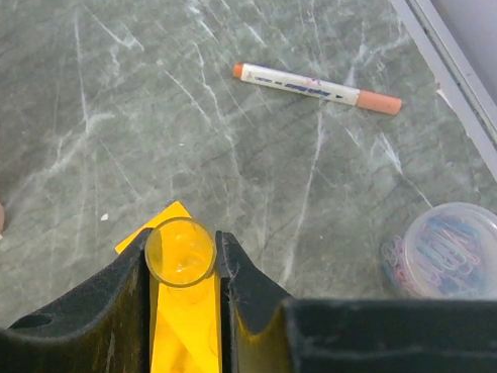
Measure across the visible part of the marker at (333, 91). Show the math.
Real size ≈ 12.3 cm
Edges: (234, 69), (400, 107)
Size in the image = √((400 - 234)² + (107 - 69)²) = 170 px
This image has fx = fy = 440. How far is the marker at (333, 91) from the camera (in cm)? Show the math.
Distance = focal length × real size / size in the image = 440 × 12.3 / 170 = 31.8 cm
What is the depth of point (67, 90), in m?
0.337
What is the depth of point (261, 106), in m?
0.326
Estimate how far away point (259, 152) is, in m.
0.316
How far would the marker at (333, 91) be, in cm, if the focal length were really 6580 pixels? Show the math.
Distance = focal length × real size / size in the image = 6580 × 12.3 / 170 = 476.1 cm
